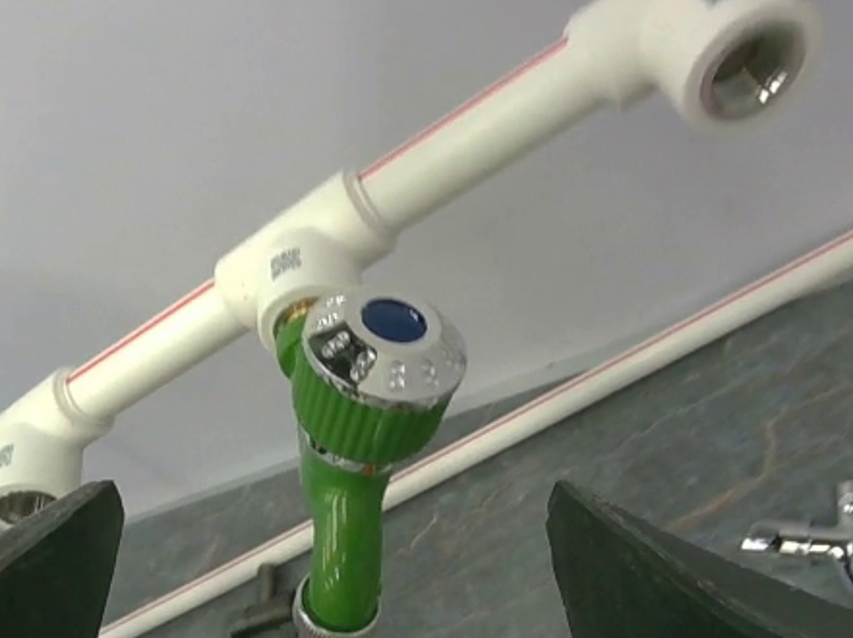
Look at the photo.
> In a left-right mirrored copy of the photo, which side of the green faucet at 356,470 is the tiny silvery faucet at 830,548 on, left or right?
left
> Held up as a printed transparency and seen from its printed side, which side of the green faucet at 356,470 would the tiny silvery faucet at 830,548 be on, right or left?
right
